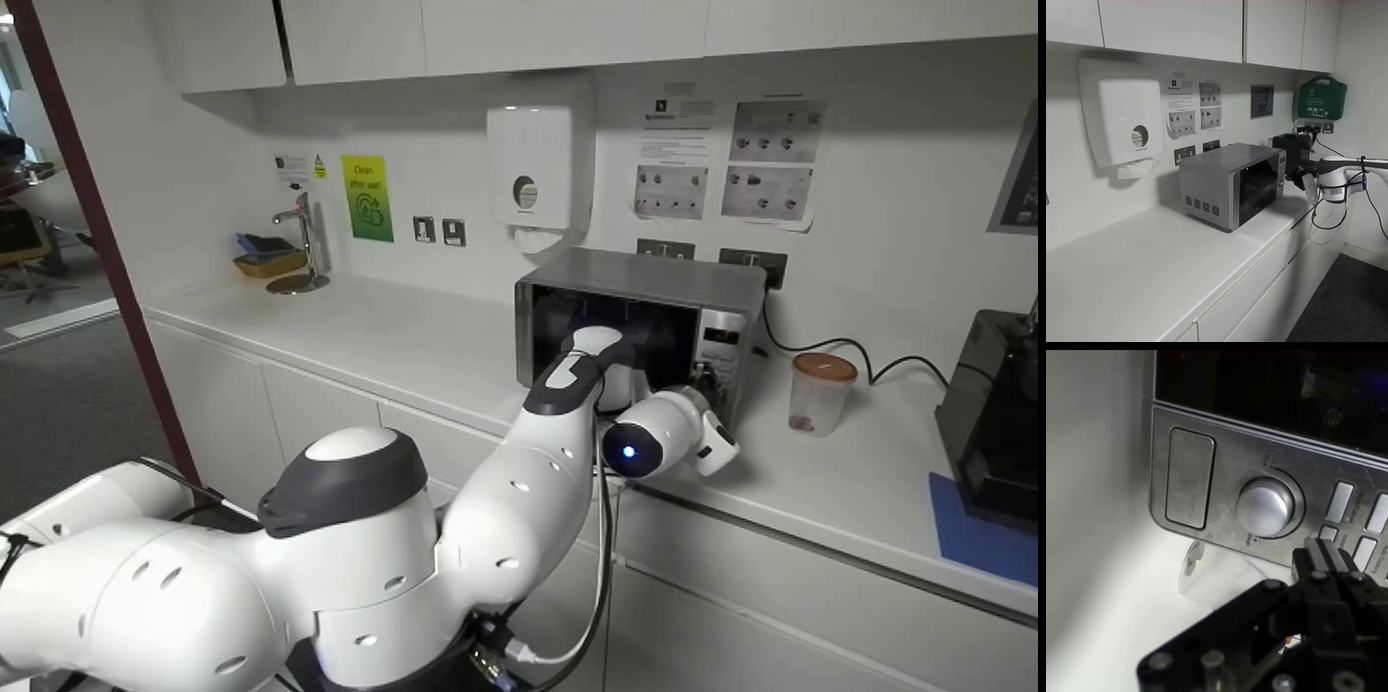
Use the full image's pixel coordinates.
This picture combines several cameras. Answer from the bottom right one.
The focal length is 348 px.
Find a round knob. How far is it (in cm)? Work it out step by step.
Pixel: (1264, 508)
Edges: (1252, 533), (1277, 479)
Span in the image = sqrt((1277 - 1252)^2 + (533 - 479)^2) = 60 px
True span ≈ 3.2 cm
Distance = focal length * true span / span in the image = 348 * 3.2 / 60 = 18.6 cm
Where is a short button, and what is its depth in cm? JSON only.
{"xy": [1327, 532], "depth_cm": 18.5}
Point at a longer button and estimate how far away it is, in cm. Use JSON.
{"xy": [1363, 553], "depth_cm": 18.5}
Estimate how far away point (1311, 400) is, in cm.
16.3
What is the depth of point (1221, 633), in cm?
9.8
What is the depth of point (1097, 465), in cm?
17.9
